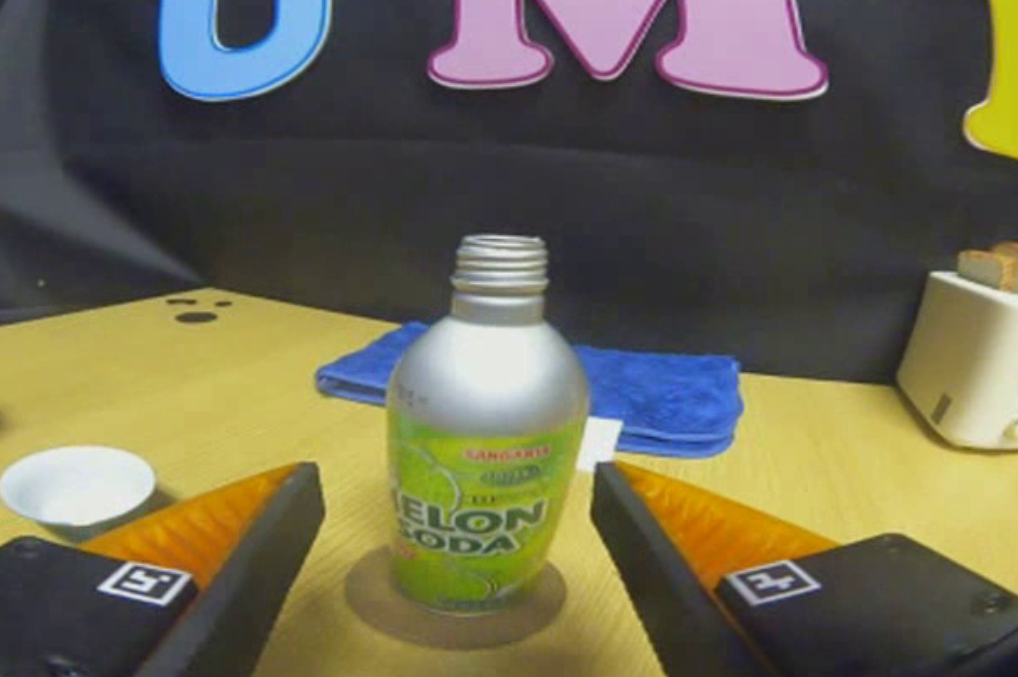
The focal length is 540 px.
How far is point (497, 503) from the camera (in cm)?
15.4
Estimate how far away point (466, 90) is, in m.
0.505
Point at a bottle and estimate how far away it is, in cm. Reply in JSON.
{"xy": [490, 391], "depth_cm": 15.1}
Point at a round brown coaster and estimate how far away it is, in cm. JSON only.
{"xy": [429, 628], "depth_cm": 18.2}
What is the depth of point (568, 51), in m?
0.458
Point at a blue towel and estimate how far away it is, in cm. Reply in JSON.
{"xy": [669, 395], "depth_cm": 38.9}
